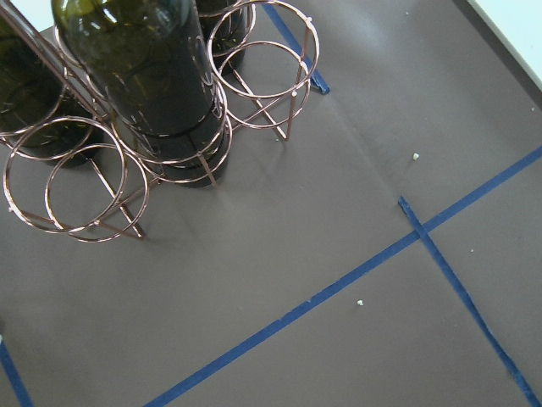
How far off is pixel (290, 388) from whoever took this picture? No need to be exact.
approx. 14 inches
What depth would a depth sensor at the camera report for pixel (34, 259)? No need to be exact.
approx. 15 inches
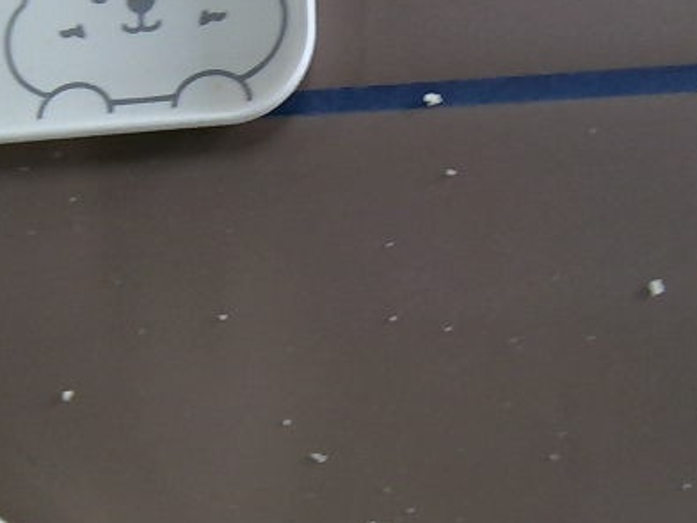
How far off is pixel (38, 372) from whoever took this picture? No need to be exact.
approx. 13 inches
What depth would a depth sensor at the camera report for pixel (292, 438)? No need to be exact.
approx. 12 inches
